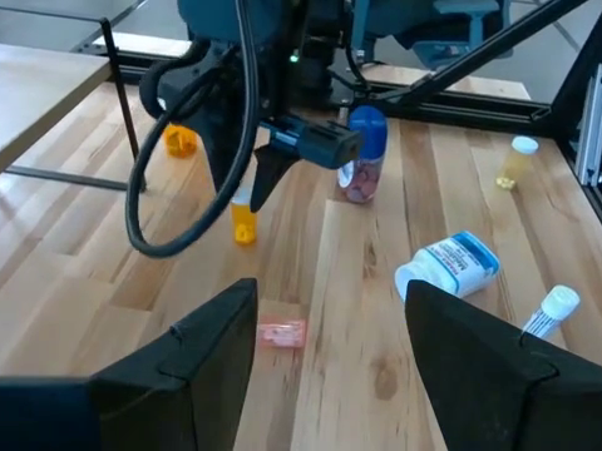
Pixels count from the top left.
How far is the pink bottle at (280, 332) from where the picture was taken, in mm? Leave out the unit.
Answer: 337
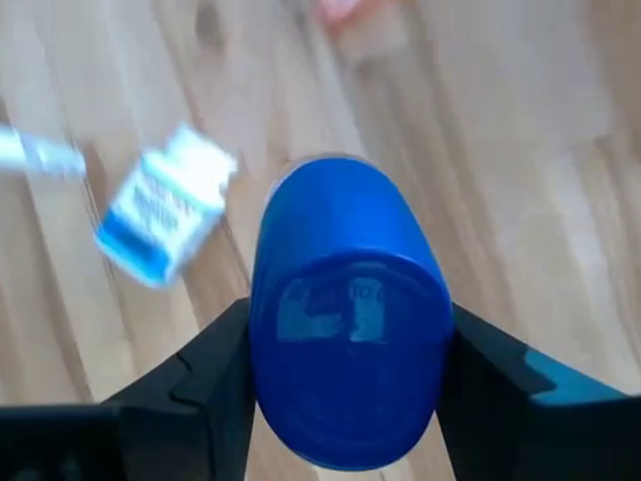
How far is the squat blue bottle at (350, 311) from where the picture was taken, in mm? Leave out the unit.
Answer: 80
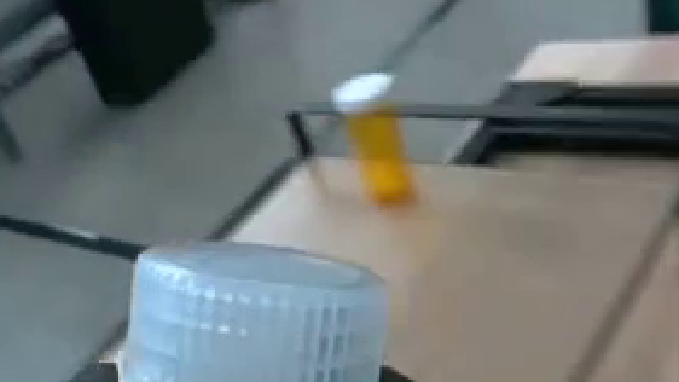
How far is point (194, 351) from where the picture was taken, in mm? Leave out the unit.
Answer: 82
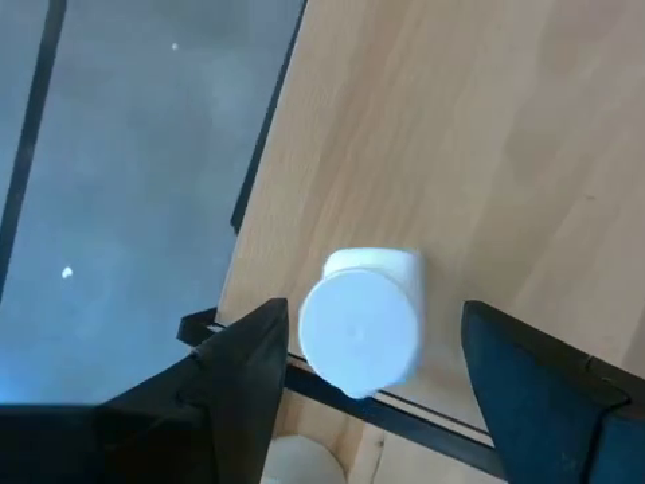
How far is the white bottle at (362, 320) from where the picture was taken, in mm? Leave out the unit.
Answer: 133
